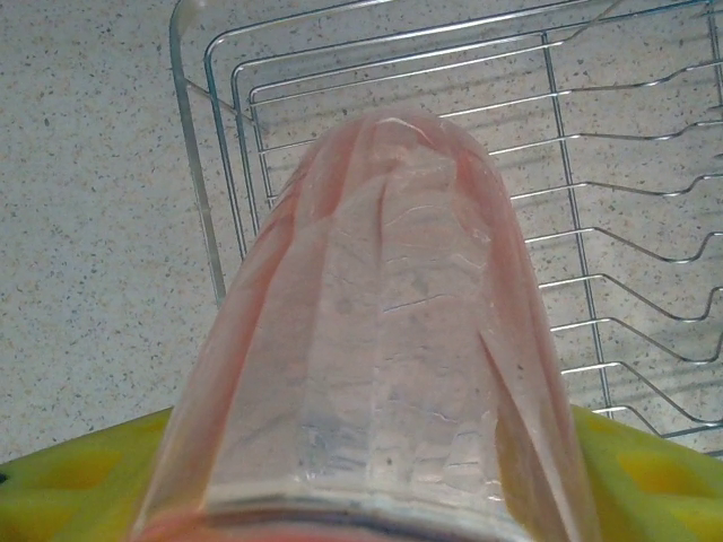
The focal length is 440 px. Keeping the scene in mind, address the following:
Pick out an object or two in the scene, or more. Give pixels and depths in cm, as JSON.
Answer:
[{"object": "pink cup", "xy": [390, 339], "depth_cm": 7.2}]

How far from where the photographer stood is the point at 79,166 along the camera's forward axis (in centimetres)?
31.0

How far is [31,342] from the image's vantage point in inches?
12.39

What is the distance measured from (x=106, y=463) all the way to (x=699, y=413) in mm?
387

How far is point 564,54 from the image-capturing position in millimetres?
307

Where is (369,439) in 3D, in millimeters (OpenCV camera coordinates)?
(1, 24, 61)

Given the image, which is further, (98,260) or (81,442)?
(98,260)

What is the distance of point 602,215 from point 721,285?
0.101 metres

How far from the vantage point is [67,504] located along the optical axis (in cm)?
5.7

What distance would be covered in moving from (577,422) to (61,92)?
14.67 inches

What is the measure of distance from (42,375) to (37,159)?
15.5 cm

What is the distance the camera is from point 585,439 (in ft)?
0.243

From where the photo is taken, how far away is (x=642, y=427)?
318mm

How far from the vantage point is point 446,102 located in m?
0.309

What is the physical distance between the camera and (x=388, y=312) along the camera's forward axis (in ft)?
0.245

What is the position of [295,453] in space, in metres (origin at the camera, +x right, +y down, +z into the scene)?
(-0.009, 0.024, 0.058)

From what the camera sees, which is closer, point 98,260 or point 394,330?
point 394,330
